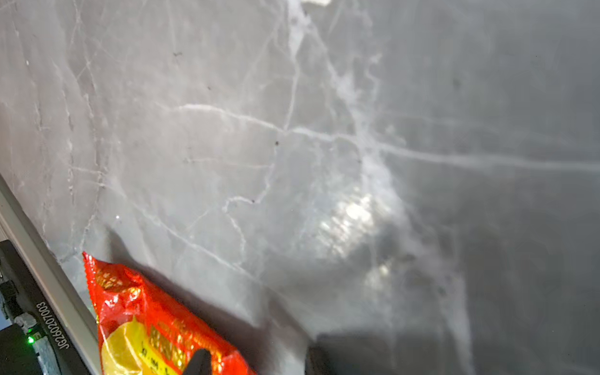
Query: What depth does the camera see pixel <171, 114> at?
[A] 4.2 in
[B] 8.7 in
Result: A
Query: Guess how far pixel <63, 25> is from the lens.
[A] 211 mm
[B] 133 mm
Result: B
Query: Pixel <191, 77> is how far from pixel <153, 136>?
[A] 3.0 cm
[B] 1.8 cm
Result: A
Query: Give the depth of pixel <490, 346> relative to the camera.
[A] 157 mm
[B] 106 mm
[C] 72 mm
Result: C
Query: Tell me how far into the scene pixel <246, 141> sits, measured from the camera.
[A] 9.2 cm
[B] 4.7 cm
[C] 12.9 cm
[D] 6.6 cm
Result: A
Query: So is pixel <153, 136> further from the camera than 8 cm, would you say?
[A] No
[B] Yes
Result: B
